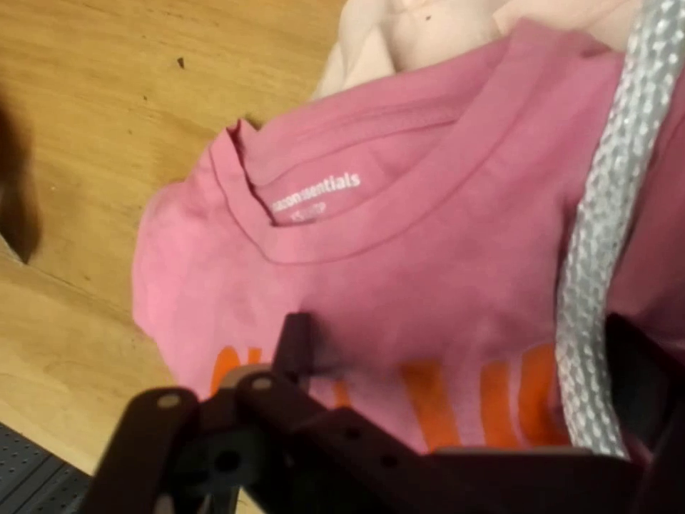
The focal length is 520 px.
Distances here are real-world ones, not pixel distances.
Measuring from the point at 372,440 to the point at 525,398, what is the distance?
7.5 cm

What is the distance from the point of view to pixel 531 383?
148 millimetres

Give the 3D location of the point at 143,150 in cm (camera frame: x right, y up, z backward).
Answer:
(-9.7, 5.2, -25.8)

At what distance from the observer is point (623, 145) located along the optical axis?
0.130 metres

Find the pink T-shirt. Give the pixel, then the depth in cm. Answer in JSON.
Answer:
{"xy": [422, 300], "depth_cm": 15.3}

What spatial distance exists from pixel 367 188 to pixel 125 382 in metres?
0.236

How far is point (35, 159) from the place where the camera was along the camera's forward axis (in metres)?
0.292

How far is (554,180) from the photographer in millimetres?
140

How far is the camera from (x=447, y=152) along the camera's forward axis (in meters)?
0.149

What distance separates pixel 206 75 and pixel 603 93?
0.163 meters

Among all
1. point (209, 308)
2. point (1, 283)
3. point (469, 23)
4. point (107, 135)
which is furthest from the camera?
point (1, 283)

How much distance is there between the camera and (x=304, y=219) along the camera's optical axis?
6.75 inches

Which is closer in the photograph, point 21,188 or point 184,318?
point 184,318

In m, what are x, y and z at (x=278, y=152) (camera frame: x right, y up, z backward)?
(-0.021, 0.035, -0.176)

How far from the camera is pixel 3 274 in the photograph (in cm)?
33.8

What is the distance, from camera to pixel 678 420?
9.4cm

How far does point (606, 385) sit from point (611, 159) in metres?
0.060

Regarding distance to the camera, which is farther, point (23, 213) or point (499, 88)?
point (23, 213)
